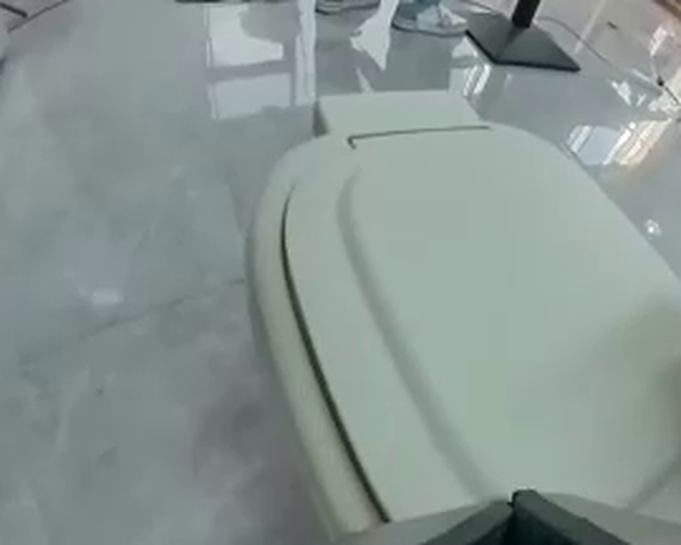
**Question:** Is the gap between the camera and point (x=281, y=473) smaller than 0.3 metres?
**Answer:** No.

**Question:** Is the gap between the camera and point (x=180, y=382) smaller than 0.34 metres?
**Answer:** No.

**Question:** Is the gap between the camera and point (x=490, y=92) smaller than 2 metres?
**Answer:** Yes.

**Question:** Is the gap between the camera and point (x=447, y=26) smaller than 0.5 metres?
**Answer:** No.

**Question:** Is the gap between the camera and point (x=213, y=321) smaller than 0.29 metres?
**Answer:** No.

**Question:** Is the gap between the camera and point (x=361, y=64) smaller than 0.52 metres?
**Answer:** No.

